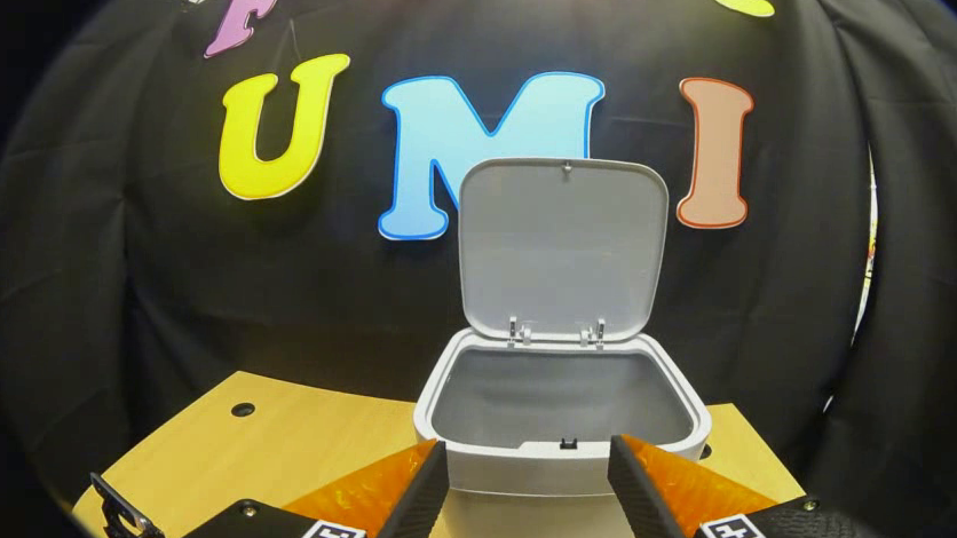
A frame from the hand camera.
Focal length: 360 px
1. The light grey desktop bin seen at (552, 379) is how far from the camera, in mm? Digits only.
386
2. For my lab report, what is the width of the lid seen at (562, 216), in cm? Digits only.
19.1
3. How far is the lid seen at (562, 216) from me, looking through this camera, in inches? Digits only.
12.5
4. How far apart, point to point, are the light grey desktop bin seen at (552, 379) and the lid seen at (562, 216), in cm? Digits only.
19.7
